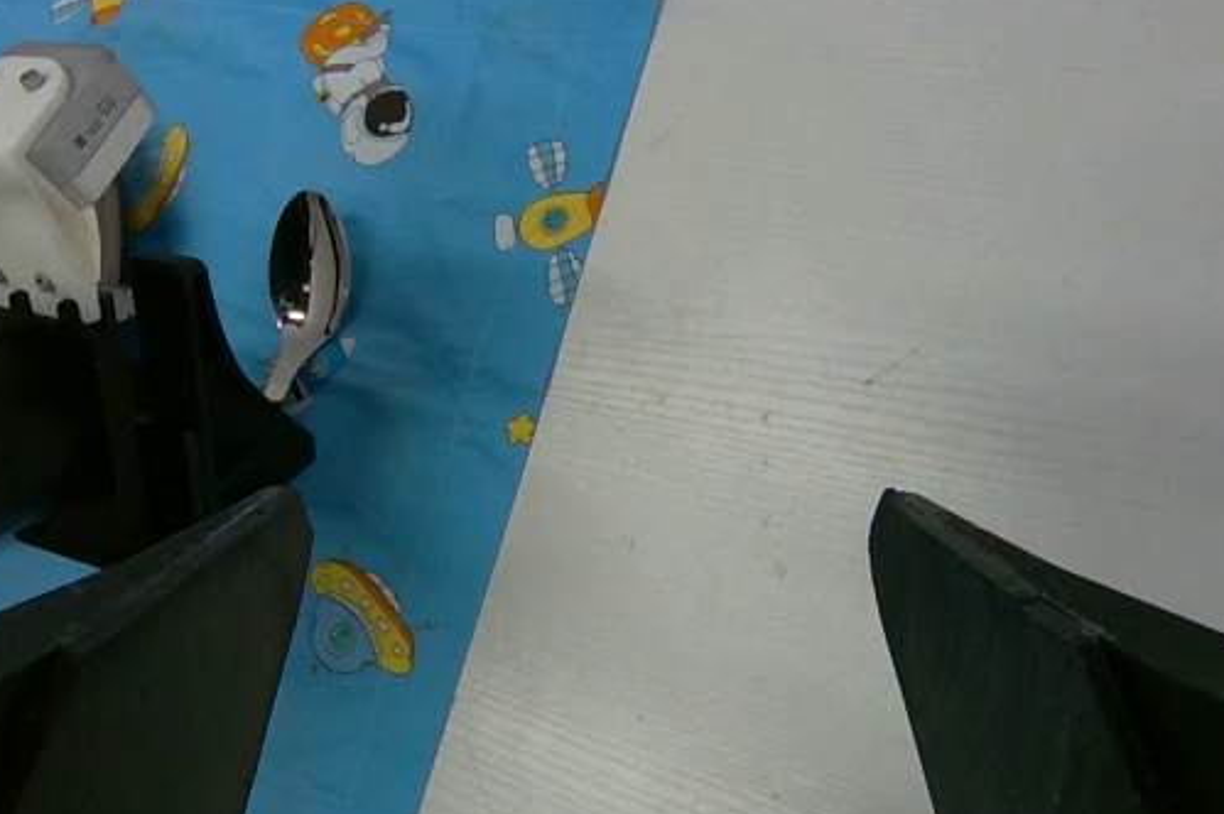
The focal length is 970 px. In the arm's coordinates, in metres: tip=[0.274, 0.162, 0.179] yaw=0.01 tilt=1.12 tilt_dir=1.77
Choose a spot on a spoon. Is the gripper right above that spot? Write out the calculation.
Spoon: at (310, 261)
Where the gripper would land: (791, 553)
Gap right in the image ≈ -0.177 m
Gap up in the image ≈ 0.115 m
Image right, in the arm's axes = (cos(yaw), sin(yaw)) = (cos(0.01), sin(0.01)) = (1.000, 0.010)
Image up, in the arm's axes = (-sin(yaw), cos(yaw)) = (-0.010, 1.000)
Move = gap right * image right + gap up * image up = -0.177 * (1.000, 0.010) + 0.115 * (-0.010, 1.000) = (-0.178, 0.113) m
Goal = tip + move = (0.274, 0.162) + (-0.178, 0.113) = (0.096, 0.275) m
Length of the move = sqrt((-0.178)^2 + 0.113^2) = 0.211 m
Lined up (within 0.02 m)? 0.211 >= 0.02, so no
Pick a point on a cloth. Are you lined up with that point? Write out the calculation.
Cloth: at (462, 167)
Where the gripper would land: (791, 553)
Gap right in the image ≈ -0.122 m
Gap up in the image ≈ 0.153 m
Image right, in the arm's axes = (cos(yaw), sin(yaw)) = (cos(0.01), sin(0.01)) = (1.000, 0.010)
Image up, in the arm's axes = (-sin(yaw), cos(yaw)) = (-0.010, 1.000)
Move = gap right * image right + gap up * image up = -0.122 * (1.000, 0.010) + 0.153 * (-0.010, 1.000) = (-0.124, 0.152) m
Goal = tip + move = (0.274, 0.162) + (-0.124, 0.152) = (0.150, 0.314) m
Length of the move = sqrt((-0.124)^2 + 0.152^2) = 0.196 m
Lined up (within 0.02 m)? 0.196 >= 0.02, so no
